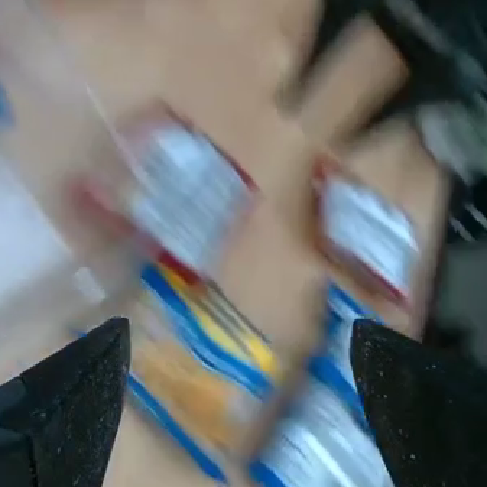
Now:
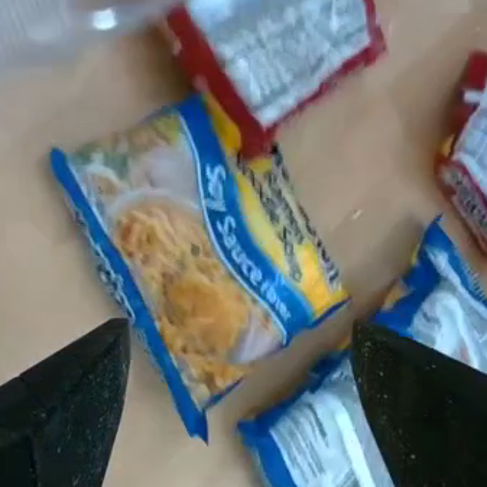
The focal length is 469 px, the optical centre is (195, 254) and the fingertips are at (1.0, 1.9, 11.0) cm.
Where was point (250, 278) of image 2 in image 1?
[220, 367]
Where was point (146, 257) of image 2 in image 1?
[153, 376]
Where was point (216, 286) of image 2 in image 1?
[200, 379]
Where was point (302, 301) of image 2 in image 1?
[259, 372]
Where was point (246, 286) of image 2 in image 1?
[220, 373]
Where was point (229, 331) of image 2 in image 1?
[217, 405]
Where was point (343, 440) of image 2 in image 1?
[319, 456]
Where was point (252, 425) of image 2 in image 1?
[254, 465]
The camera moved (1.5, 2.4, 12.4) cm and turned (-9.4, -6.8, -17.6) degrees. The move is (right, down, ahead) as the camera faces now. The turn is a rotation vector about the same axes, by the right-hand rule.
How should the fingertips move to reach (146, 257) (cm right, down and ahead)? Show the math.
In image 1: (153, 376)
Lens distortion: small
Without the rotation = (153, 376) rotated by (9.4, 6.8, 17.6) degrees = (186, 288)
Disparity in x = 186 − 146 = 40 px
Pixels from centre = 186 − 195 = -9 px
Depth = (focal length × move right − pixels from centre × move ahead) ÷ disparity = (469 × 1.5 − (-9) × 12.4) ÷ 40 = (703.5 − (-111.6)) ÷ 40 = 815.1 ÷ 40 = 20.4 cm
Right of the camera = (x − centre x) × depth ÷ focal length = (146 − 195) × 20.4 ÷ 469 = -2.1 cm
Down from the camera = (y − centre y) × depth ÷ focal length = (257 − 254) × 20.4 ÷ 469 = 0.1 cm
Offset = (right, down, depth) − fingertips = (-2.1, 0.1, 20.4) − (1.0, 1.9, 11.0) = (-3.1, -1.8, 9.4) cm
Would closing now pinch that exact spot? no
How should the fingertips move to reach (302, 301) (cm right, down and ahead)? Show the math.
In image 1: (259, 372)
Lens distortion: small, but the shift is too small to rely on once the turn is undone
Depth ≈ 23.4 cm
Right of the camera = (x − centre x) × depth ÷ focal length = (302 − 195) × 23.4 ÷ 469 = 5.3 cm
Down from the camera = (y − centre y) × depth ÷ focal length = (301 − 254) × 23.4 ÷ 469 = 2.3 cm
Offset = (right, down, depth) − fingertips = (5.3, 2.3, 23.4) − (1.0, 1.9, 11.0) = (4.3, 0.4, 12.4) cm
Would closing now pinch that exact spot? no
